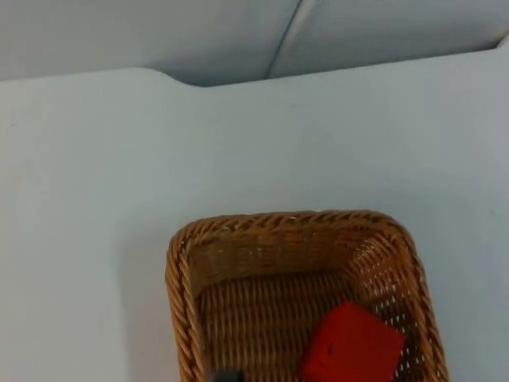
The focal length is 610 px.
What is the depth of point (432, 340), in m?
0.429
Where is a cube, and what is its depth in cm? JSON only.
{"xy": [352, 352], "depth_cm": 40.3}
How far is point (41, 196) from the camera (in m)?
0.469
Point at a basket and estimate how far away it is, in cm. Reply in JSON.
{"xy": [179, 301], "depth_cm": 39.1}
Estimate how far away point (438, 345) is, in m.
0.427
